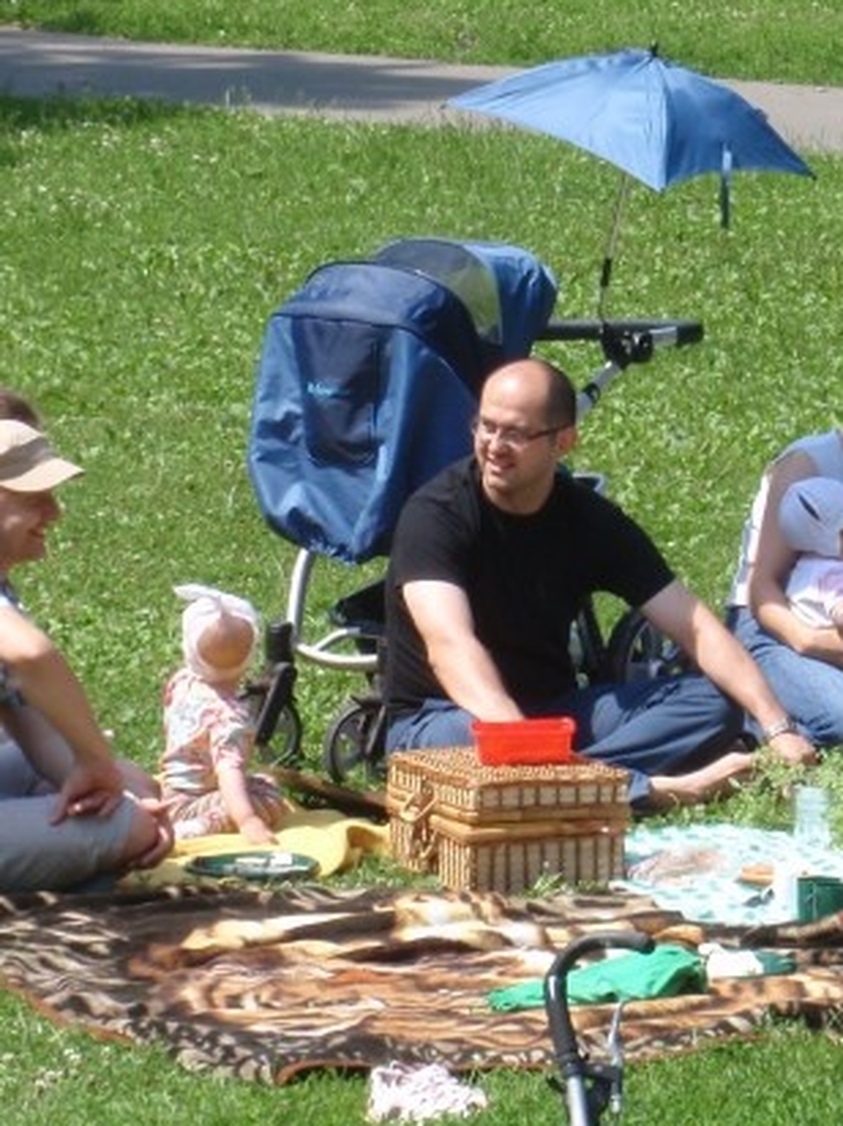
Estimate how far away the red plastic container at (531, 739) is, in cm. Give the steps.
Edge pixels: (474, 744), (577, 740)
Physical size ≈ 24.8 cm
Apparent size = √((577 - 474)² + (744 - 740)²) = 103 px
Focal length ≈ 6620 px
Depth = focal length × physical size / apparent size = 6620 × 24.8 / 103 = 1593.9 cm
